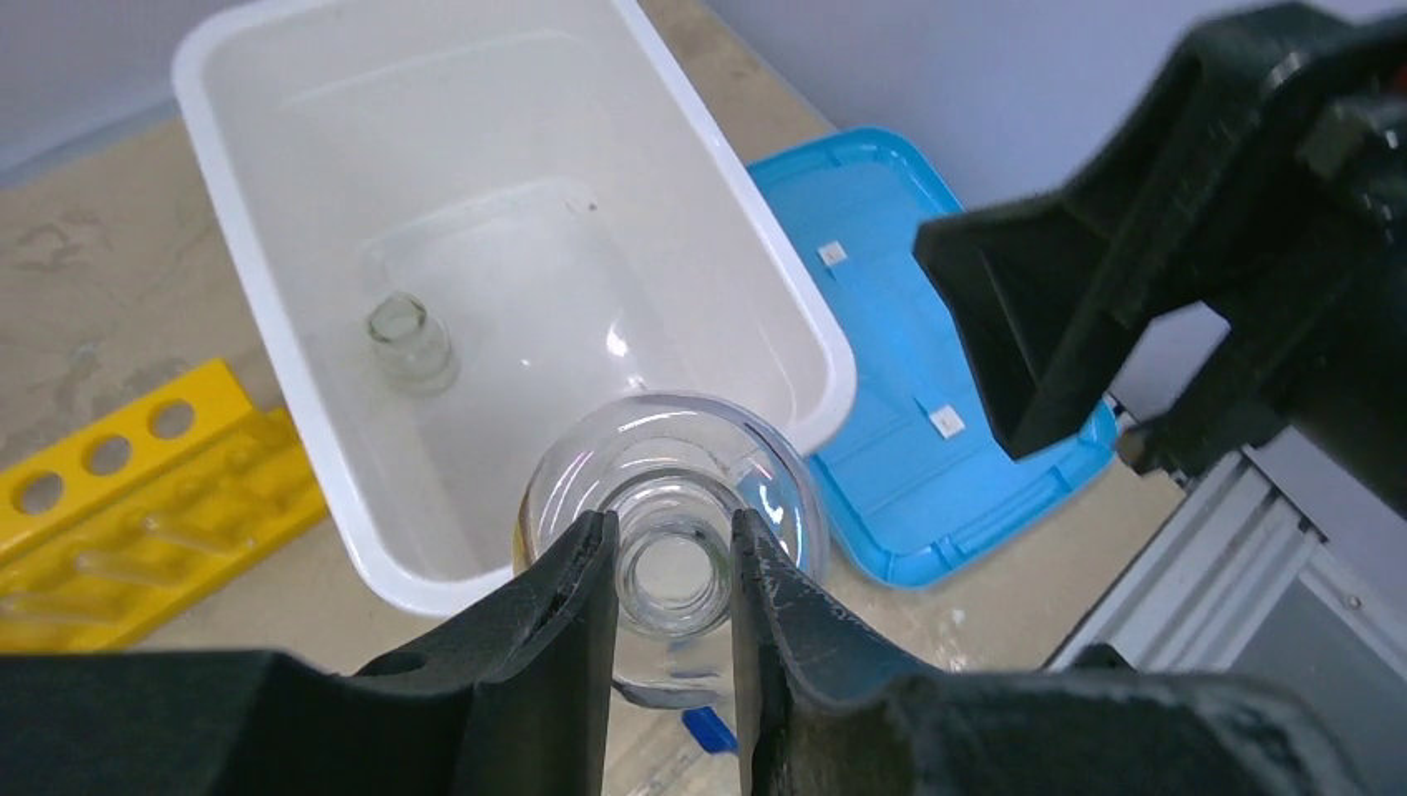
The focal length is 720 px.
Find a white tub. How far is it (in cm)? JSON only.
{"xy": [467, 153], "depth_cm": 49.0}
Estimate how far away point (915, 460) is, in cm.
50.6
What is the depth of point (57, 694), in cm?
3.2
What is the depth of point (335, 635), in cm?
42.2
